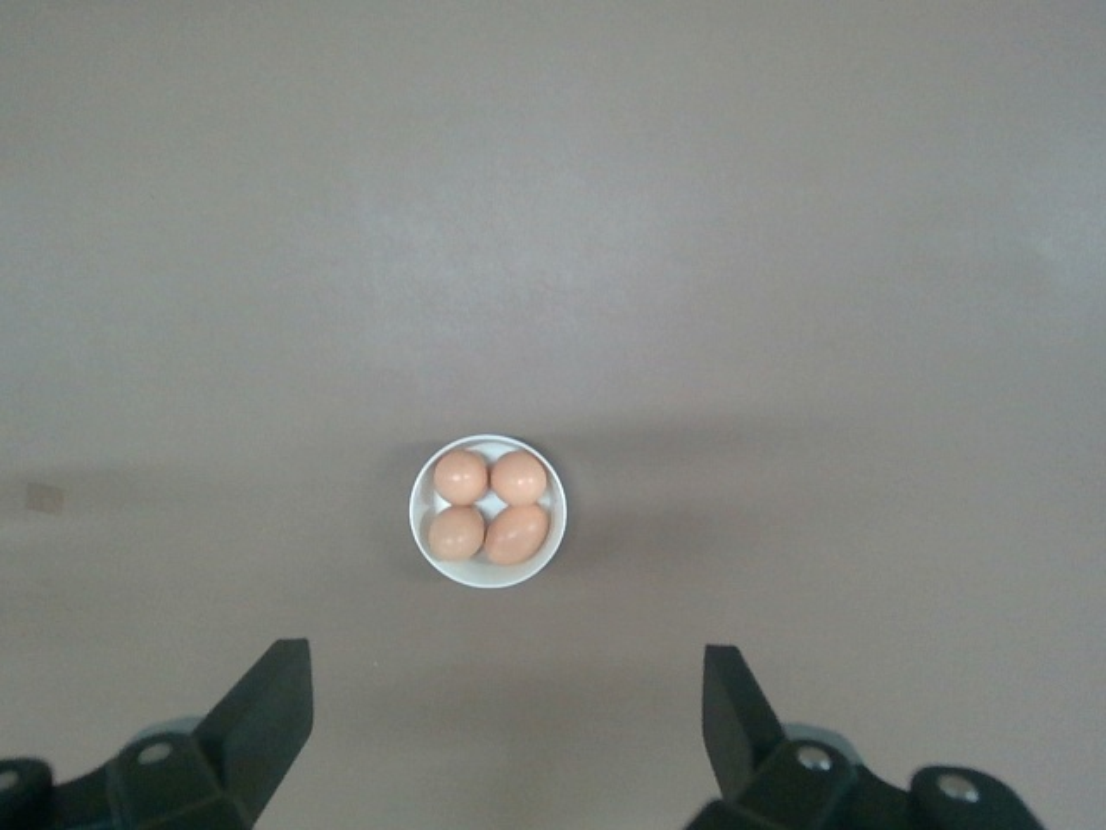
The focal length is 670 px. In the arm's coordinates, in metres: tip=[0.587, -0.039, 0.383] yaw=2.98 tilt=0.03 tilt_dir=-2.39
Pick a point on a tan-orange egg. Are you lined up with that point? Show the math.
Tan-orange egg: pixel (521, 479)
Spot straight below the gripper: (531, 453)
Offset right in the image ≈ -0.007 m
Offset up in the image ≈ -0.018 m
Image right, in the arm's axes = (cos(yaw), sin(yaw)) = (cos(2.98), sin(2.98)) = (-0.987, 0.161)
Image up, in the arm's axes = (-sin(yaw), cos(yaw)) = (-0.161, -0.987)
Move = offset right · image right + offset up · image up = -0.007 · (-0.987, 0.161) + (-0.018) · (-0.161, -0.987) = (0.010, 0.017) m
Target = tip + move = (0.587, -0.039) + (0.010, 0.017) = (0.597, -0.022) m
Length of the move = √(0.010² + 0.017²) = 0.01972 m
Lined up (within 0.02 m)? 0.01972 < 0.02, so yes
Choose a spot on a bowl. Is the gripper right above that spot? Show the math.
Bowl: pixel (474, 571)
Spot straight below the gripper: (531, 453)
Offset right in the image ≈ -0.046 m
Offset up in the image ≈ -0.093 m
Image right, in the arm's axes = (cos(yaw), sin(yaw)) = (cos(2.98), sin(2.98)) = (-0.987, 0.161)
Image up, in the arm's axes = (-sin(yaw), cos(yaw)) = (-0.161, -0.987)
Move = offset right · image right + offset up · image up = -0.046 · (-0.987, 0.161) + (-0.093) · (-0.161, -0.987) = (0.060, 0.084) m
Target = tip + move = (0.587, -0.039) + (0.060, 0.084) = (0.647, 0.045) m
Length of the move = √(0.060² + 0.084²) = 0.103 m
Lined up (within 0.02 m)? 0.103 ≥ 0.02, so no
